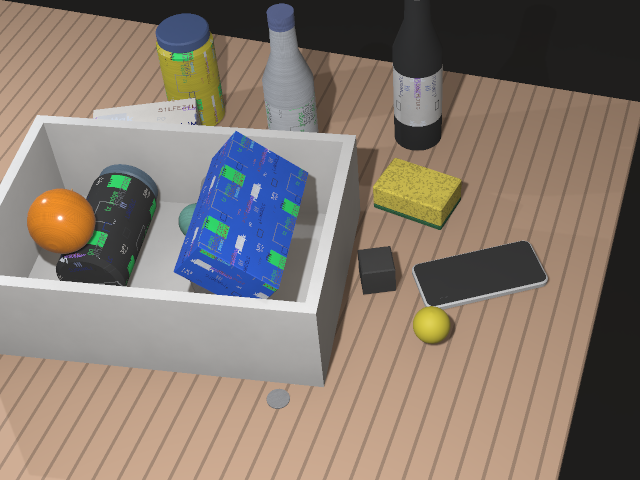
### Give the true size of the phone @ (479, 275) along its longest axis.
approximately 14.1 cm

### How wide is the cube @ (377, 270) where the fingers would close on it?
approximately 3.8 cm

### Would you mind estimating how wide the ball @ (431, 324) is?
approximately 3.8 cm

